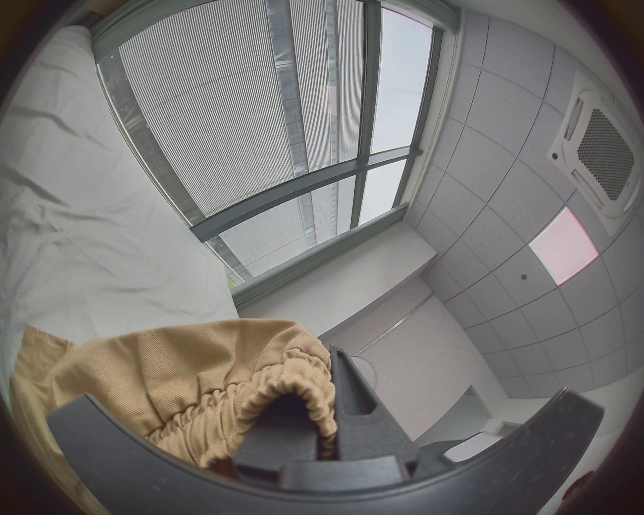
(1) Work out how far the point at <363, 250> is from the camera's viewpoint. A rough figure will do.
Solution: Its depth is about 2.4 metres.
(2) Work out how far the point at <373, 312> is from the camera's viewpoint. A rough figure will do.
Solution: Its depth is about 2.6 metres.
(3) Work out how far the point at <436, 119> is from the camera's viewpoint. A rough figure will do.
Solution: Its depth is about 1.4 metres.
